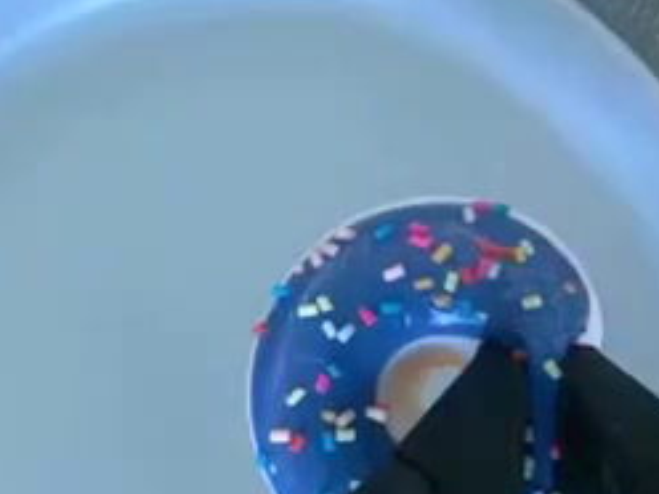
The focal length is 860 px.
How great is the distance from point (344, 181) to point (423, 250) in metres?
0.060

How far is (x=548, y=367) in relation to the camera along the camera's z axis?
0.328 ft

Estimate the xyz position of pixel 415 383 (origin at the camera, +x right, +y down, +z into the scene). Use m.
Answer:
(0.011, 0.016, 0.103)

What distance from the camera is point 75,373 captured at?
0.567ft

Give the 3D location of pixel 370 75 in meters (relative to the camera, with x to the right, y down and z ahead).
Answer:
(0.008, -0.032, 0.161)

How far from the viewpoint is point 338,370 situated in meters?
0.104

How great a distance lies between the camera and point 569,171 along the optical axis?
148 mm

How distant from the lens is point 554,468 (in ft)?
0.324

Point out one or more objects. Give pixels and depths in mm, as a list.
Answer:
- tiny purple-blue sprinkled donut (370, 312): 104 mm

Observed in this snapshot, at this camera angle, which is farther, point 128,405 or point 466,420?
point 128,405

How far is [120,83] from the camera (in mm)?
173

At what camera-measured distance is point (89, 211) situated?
0.174 metres

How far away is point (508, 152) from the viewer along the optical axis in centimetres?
15.3

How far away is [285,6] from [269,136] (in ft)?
0.079

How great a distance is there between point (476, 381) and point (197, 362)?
86 millimetres

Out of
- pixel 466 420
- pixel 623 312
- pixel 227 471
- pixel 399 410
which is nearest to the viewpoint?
pixel 466 420

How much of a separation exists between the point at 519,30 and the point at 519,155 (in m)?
0.023

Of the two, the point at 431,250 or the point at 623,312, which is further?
the point at 623,312
